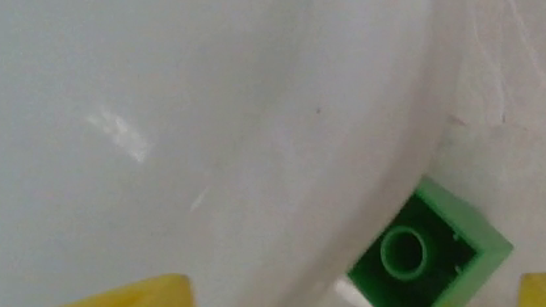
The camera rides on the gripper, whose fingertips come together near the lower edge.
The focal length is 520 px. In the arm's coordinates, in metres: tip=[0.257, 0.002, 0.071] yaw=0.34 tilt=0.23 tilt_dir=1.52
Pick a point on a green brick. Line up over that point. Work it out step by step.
Green brick: at (431, 256)
Going straight down, the gripper lands at: (335, 183)
Error right in the image ≈ 0.023 m
Error up in the image ≈ -0.011 m
Image right, in the arm's axes = (cos(yaw), sin(yaw)) = (cos(0.34), sin(0.34)) = (0.943, 0.333)
Image up, in the arm's axes = (-sin(yaw), cos(yaw)) = (-0.333, 0.943)
Move = error right × image right + error up × image up = 0.023 × (0.943, 0.333) + (-0.011) × (-0.333, 0.943) = (0.025, -0.003) m
New position = tip + move = (0.257, 0.002) + (0.025, -0.003) = (0.282, -0.001) m
Distance to move = √(0.025² + (-0.003)²) = 0.025 m
Already lined up (within 0.02 m)? 0.025 ≥ 0.02, so no
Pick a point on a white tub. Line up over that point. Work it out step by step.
White tub: at (135, 53)
Going straight down, the gripper lands at: (335, 183)
Error right in the image ≈ -0.051 m
Error up in the image ≈ 0.038 m
Image right, in the arm's axes = (cos(yaw), sin(yaw)) = (cos(0.34), sin(0.34)) = (0.943, 0.333)
Image up, in the arm's axes = (-sin(yaw), cos(yaw)) = (-0.333, 0.943)
Move = error right × image right + error up × image up = -0.051 × (0.943, 0.333) + 0.038 × (-0.333, 0.943) = (-0.061, 0.019) m
New position = tip + move = (0.257, 0.002) + (-0.061, 0.019) = (0.196, 0.021) m
Distance to move = √((-0.061)² + 0.019²) = 0.064 m
Already lined up (within 0.02 m)? 0.064 ≥ 0.02, so no
